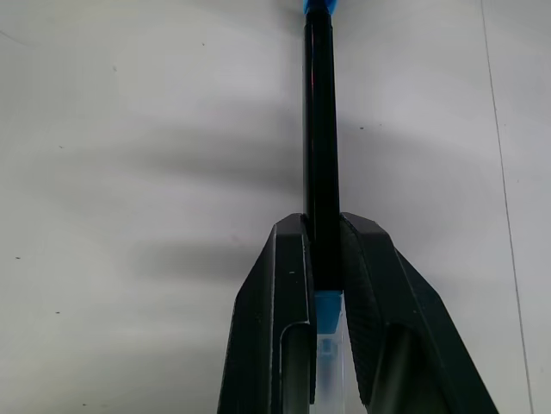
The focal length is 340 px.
Question: If I'm looking through this camera, how far away is the marker located at 321,129, in m? Return JSON.
Answer: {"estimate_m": 0.10}

Question: What depth does the camera see the point at 278,234 at, in m? Return JSON.
Answer: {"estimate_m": 0.08}

Question: How far away does the point at 485,98 sit from the point where this was shot, in m? Return JSON.
Answer: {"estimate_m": 0.20}

Question: At what distance from the camera does the point at 512,169 appear, in m? Return JSON.
Answer: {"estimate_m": 0.20}

Question: How far is the point at 436,328 from me, looking through this camera, in m? Return JSON.
Answer: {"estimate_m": 0.06}

Question: How far is the point at 323,55 from where the picture was taken, in m? Return JSON.
Answer: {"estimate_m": 0.10}

Question: What depth does the camera see the point at 312,174 at, in m? Return JSON.
Answer: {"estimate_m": 0.09}

Question: Tell me the distance between the camera and the point at 314,188. Use m. Return JSON.
Answer: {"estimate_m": 0.09}

